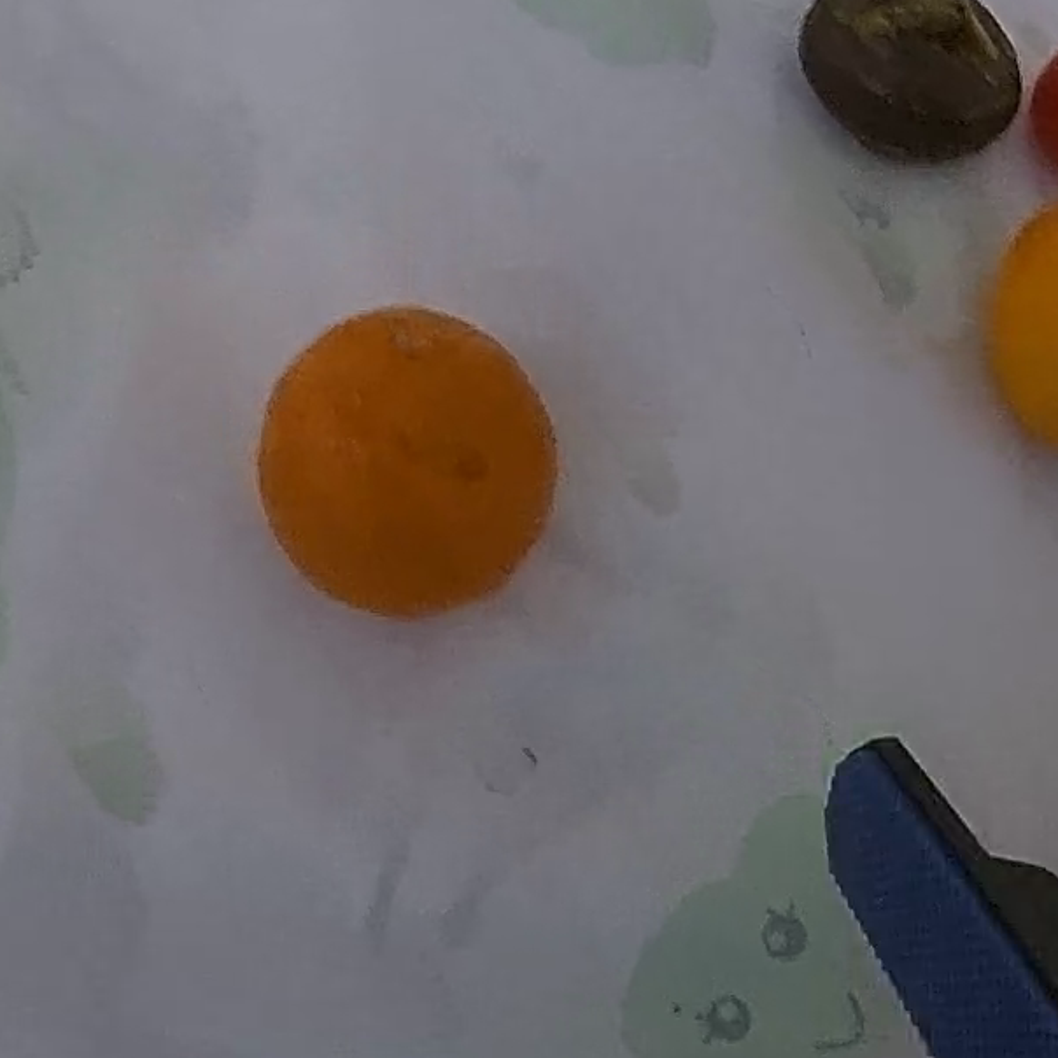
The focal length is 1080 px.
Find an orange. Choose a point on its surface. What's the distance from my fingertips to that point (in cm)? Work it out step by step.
Where the fingertips would meet: pixel (389, 727), depth: about 13.1 cm
Orange: pixel (405, 465), depth: about 12.7 cm
Forward = object depth - fingertip depth = 12.7 - 13.1 = -0.4 cm
Right of the fingertips: about 0.2 cm
Down from the fingertips: about -3.3 cm
Straight-line distance = sqrt(forward^2 + right^2 + down^2) = sqrt((-0.4)^2 + 0.2^2 + (-3.3)^2) = 3.3 cm
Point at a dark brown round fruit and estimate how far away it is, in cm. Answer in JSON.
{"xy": [911, 69], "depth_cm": 16.3}
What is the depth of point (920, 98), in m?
0.164
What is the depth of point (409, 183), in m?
0.177
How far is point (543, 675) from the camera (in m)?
0.149
